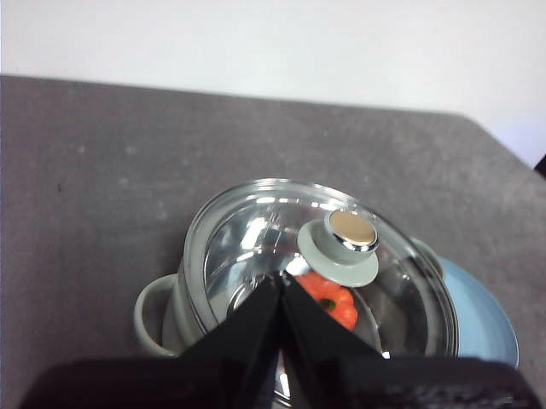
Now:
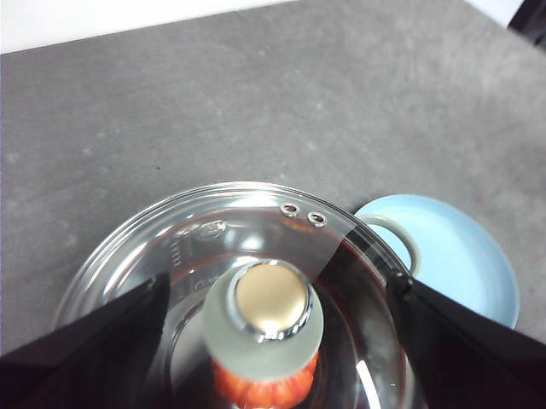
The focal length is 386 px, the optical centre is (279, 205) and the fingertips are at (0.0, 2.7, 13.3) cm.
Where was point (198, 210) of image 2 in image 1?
[290, 198]
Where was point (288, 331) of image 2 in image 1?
[359, 248]
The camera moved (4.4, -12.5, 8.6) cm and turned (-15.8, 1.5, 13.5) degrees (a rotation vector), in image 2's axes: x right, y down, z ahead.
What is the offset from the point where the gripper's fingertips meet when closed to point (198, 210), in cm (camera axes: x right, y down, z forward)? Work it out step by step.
Same point in image 1: (290, 198)
Lens distortion: small
Without the rotation = (290, 198) rotated by (15.8, -1.5, -13.5) degrees = (265, 88)
Shift in y = 88 - 210 = -122 px
Pixels from centre = 88 - 205 = -117 px
Depth = (focal length · move down - pixels from centre · move ahead) / shift = (386 · (-12.5) - (-117) · 8.6) / (-122) = (-4825 - (-1006.2)) / (-122) = -3818.8 / (-122) = 31.3 cm
Right of the camera = (x - centre x) · depth / focal length = (198 - 279) · 31.3 / 386 = -6.6 cm
Down from the camera = (y - centre y) · depth / focal length = (210 - 205) · 31.3 / 386 = 0.4 cm
Offset = (right, down, depth) - fingertips = (-6.6, 0.4, 31.3) - (0.0, 2.7, 13.3) = (-6.6, -2.3, 18.0) cm
Between the fingers? no
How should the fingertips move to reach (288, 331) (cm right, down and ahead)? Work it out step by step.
Same point in image 1: (359, 248)
Lens distortion: small
Without the rotation = (359, 248) rotated by (15.8, -1.5, -13.5) degrees = (345, 123)
Shift in y = 123 - 331 = -208 px
Pixels from centre = 123 - 205 = -82 px
Depth = (focal length · move down - pixels from centre · move ahead) / shift = (386 · (-12.5) - (-82) · 8.6) / (-208) = (-4825 - (-705.2)) / (-208) = -4119.8 / (-208) = 19.8 cm
Right of the camera = (x - centre x) · depth / focal length = (288 - 279) · 19.8 / 386 = 0.5 cm
Down from the camera = (y - centre y) · depth / focal length = (331 - 205) · 19.8 / 386 = 6.5 cm
Offset = (right, down, depth) - fingertips = (0.5, 6.5, 19.8) - (0.0, 2.7, 13.3) = (0.5, 3.8, 6.5) cm
Between the fingers? no
